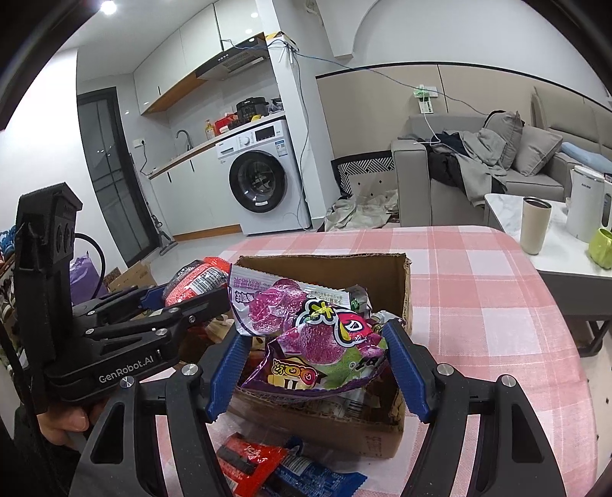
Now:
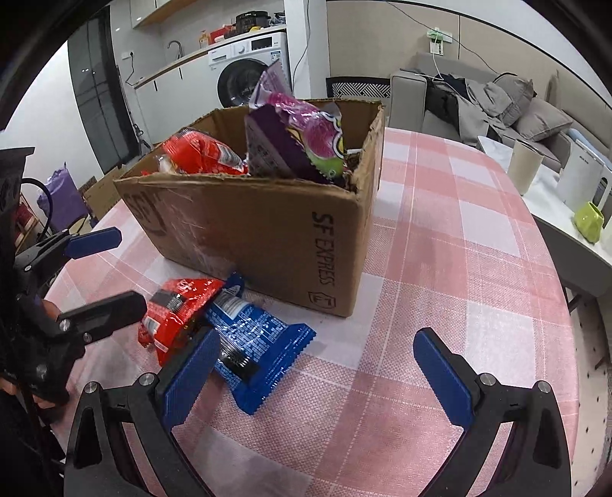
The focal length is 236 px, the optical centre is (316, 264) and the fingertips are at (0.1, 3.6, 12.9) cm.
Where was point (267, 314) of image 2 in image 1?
[327, 470]
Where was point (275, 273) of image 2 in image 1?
[332, 443]
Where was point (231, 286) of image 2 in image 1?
[292, 447]
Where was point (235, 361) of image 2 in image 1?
out of view
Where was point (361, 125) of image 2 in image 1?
[388, 279]
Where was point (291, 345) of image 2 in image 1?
[348, 488]
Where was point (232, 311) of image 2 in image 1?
[298, 470]
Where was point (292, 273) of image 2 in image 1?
[347, 445]
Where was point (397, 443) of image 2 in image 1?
out of view
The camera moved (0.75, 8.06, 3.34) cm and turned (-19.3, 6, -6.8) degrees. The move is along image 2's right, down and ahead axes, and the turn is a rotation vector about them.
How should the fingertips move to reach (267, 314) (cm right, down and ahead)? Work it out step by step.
Match in image 1: (327, 470)
Lens distortion: too large to triangulate
Depth ≈ 15.1 cm
Right of the camera ≈ -3.3 cm
Down from the camera ≈ 3.3 cm
From the fingertips = (right, down, depth) - fingertips = (-3.3, 3.3, 15.1) - (0.1, 3.6, 12.9) = (-3.4, -0.3, 2.2) cm
Is that point where the fingertips would close? no
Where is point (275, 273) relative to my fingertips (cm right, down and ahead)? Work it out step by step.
Match in image 1: (332, 443)
Lens distortion: too large to triangulate
Depth ≈ 15.4 cm
Right of the camera = (x - centre x) · depth / focal length = (275 - 316) · 15.4 / 236 = -2.7 cm
Down from the camera = (y - centre y) · depth / focal length = (273 - 264) · 15.4 / 236 = 0.6 cm
From the fingertips = (right, down, depth) - fingertips = (-2.7, 0.6, 15.4) - (0.1, 3.6, 12.9) = (-2.8, -3.0, 2.5) cm
Is that point where the fingertips would close? no
